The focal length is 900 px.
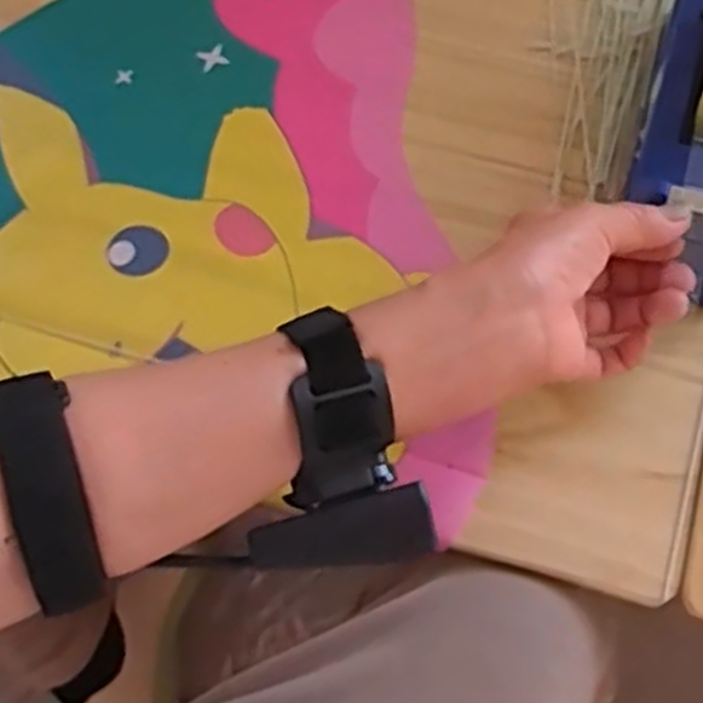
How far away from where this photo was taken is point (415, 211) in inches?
21.35

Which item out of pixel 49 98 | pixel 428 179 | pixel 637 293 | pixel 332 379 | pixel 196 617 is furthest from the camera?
pixel 196 617

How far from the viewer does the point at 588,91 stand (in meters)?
0.553

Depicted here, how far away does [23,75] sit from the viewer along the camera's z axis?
2.021ft

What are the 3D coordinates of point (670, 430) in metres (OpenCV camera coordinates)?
(0.172, 0.043, 0.477)

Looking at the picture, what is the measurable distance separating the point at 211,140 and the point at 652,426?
0.324 metres

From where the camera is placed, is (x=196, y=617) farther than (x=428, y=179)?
Yes

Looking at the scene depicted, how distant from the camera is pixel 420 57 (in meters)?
0.580

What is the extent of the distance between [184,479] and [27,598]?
0.065 m

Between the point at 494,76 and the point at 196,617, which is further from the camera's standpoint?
the point at 196,617

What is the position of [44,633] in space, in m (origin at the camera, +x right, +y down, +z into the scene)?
(-0.259, 0.237, 0.832)

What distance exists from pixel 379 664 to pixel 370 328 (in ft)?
0.645

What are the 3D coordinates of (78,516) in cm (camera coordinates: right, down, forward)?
(-8.6, 5.1, 30.6)

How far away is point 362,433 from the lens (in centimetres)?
34.1

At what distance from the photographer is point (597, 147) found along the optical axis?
537 millimetres

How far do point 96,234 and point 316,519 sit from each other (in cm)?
28.7

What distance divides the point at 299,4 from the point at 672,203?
1.063ft

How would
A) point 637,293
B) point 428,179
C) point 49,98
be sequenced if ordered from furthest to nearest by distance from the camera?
1. point 49,98
2. point 428,179
3. point 637,293

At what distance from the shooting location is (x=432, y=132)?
559 millimetres

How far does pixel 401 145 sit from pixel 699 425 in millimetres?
245

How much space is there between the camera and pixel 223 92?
594 mm

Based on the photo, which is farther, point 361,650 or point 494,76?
point 494,76

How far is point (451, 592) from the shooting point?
0.468 m
